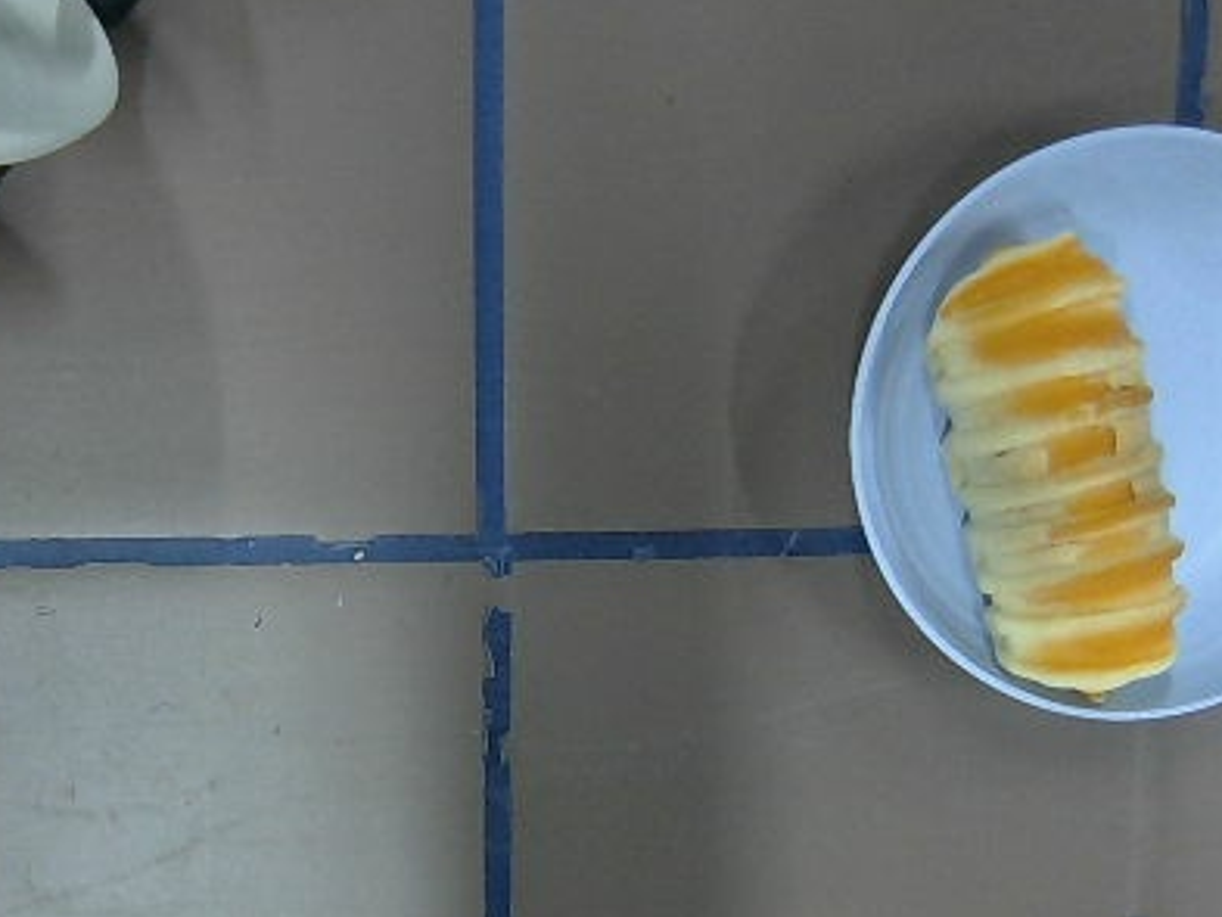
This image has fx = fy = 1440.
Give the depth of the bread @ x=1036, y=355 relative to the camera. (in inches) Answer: 18.2 inches
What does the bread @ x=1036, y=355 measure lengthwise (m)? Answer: 0.154 metres
